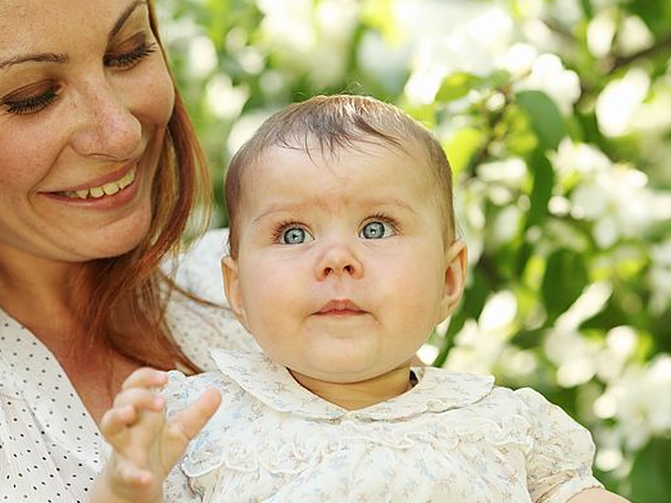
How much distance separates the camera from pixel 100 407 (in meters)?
2.04

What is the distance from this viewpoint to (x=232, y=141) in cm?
310

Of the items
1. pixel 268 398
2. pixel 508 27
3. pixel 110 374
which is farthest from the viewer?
pixel 508 27

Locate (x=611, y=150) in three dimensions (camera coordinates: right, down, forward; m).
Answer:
(0.52, -0.19, 2.94)

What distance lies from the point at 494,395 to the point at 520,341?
0.92m

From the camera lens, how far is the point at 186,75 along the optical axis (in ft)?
10.3

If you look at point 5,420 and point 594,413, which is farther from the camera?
point 594,413

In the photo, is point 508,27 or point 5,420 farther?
point 508,27

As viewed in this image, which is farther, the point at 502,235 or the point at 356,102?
the point at 502,235

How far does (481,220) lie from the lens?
8.60 ft

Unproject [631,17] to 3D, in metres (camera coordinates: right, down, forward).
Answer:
(0.59, -0.46, 3.10)

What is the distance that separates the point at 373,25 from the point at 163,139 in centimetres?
99

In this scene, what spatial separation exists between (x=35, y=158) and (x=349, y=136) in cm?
42

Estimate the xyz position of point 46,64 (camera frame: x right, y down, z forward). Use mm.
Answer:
(-358, -232, 1901)

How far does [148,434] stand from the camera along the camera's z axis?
1.50 metres

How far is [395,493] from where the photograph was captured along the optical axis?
1678mm

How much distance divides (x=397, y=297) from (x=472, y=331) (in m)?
1.07

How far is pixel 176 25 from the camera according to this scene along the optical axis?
122 inches

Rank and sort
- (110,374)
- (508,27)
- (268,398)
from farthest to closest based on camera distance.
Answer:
(508,27), (110,374), (268,398)

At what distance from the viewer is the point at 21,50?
1879 millimetres

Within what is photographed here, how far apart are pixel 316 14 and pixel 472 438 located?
4.78 feet

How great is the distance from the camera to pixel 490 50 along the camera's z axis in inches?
97.0

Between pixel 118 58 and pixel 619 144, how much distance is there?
1.39 metres
